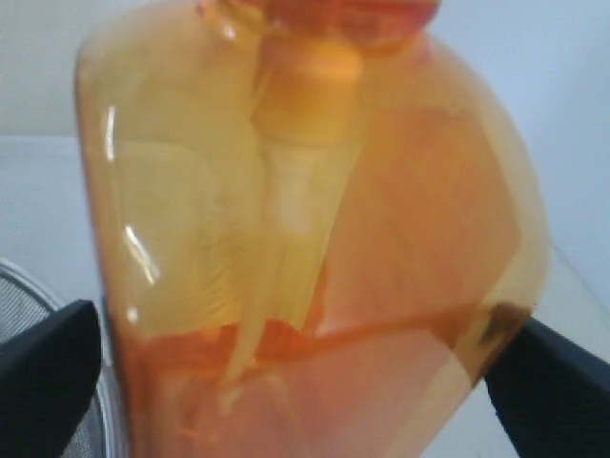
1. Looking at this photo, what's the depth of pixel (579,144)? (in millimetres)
About 369 millimetres
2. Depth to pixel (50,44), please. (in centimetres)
About 43.0 centimetres
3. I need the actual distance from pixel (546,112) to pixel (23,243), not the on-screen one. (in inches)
About 16.0 inches
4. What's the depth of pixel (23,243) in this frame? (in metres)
About 0.299 metres
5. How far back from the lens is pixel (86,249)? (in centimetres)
About 30.5 centimetres
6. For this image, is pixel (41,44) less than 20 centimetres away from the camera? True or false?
False
